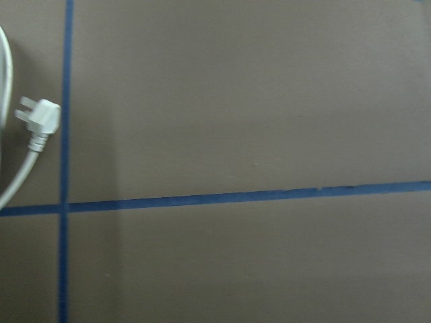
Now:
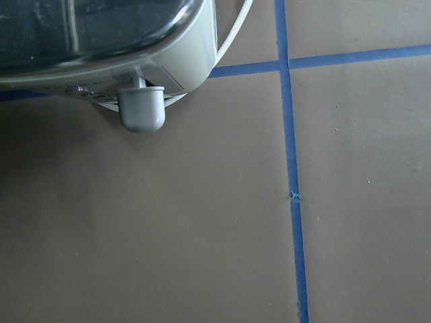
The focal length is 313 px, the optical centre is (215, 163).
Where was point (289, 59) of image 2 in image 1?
[68, 203]
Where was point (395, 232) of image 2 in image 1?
out of view
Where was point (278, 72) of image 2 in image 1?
[57, 214]
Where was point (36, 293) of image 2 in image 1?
out of view
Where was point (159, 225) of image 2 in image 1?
out of view
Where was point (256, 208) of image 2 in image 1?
out of view
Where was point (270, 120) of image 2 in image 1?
[45, 260]
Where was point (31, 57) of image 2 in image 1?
out of view
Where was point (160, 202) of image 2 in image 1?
out of view
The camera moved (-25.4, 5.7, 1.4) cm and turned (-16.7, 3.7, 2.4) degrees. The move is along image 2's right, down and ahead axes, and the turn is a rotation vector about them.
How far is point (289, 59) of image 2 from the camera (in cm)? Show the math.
Match in image 1: (68, 203)
Lens distortion: small
Corrected for the turn = (68, 203) rotated by (16.7, -3.7, -2.4) degrees = (42, 118)
Disparity in x = 42 - 289 = -247 px
Pixels from centre = 42 - 215 = -173 px
Depth = (focal length * move right - pixels from centre * move ahead) / disparity = (313 * (-25.4) - (-173) * 1.4) / (-247) = (-7950.2 - (-242.2)) / (-247) = -7708 / (-247) = 31.2 cm
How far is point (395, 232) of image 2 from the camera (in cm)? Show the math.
Match in image 1: out of view, so can't triangulate
Estimated depth: about 32.7 cm
